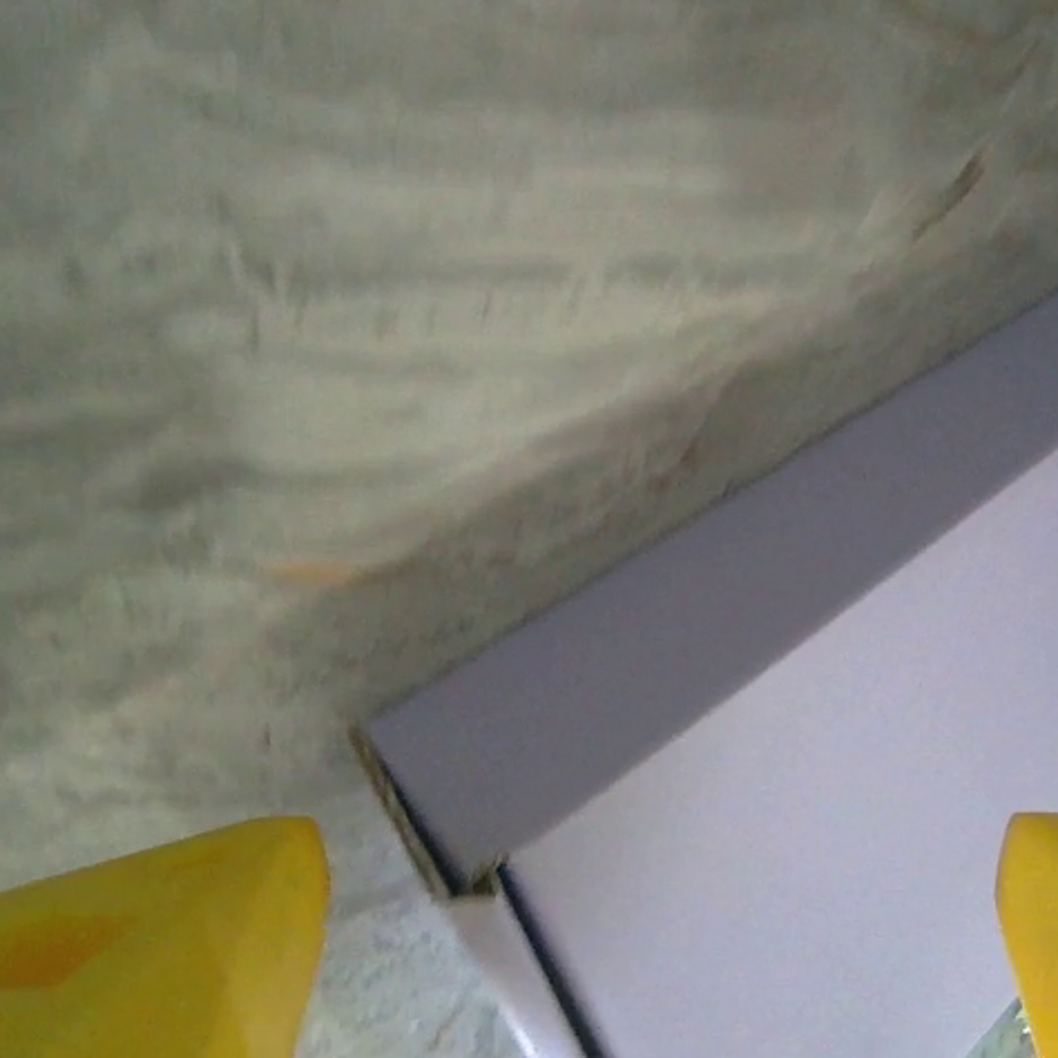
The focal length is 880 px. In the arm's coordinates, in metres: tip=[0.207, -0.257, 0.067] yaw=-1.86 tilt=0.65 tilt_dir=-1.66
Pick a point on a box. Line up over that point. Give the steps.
Box: pixel (925, 737)
Going straight down, the gripper lands at: (546, 764)
Offset right in the picture ≈ 0.067 m
Offset up in the picture ≈ -0.017 m (as if seen from straight overhead; perspective puts the point's pixel above the landing spot)
Picture right, in the arm's axes = (cos(yaw), sin(yaw)) = (cos(-1.86), sin(-1.86)) = (-0.285, -0.958)
Picture up, in the arm's axes = (-sin(yaw), cos(yaw)) = (0.958, -0.285)
Move = offset right × picture right + offset up × picture up = 0.067 × (-0.285, -0.958) + (-0.017) × (0.958, -0.285) = (-0.035, -0.059) m
New position = tip + move = (0.207, -0.257) + (-0.035, -0.059) = (0.172, -0.316) m
Length of the move = √((-0.035)² + (-0.059)²) = 0.069 m
Lined up before the move (within 0.02 m)? 0.069 ≥ 0.02, so no
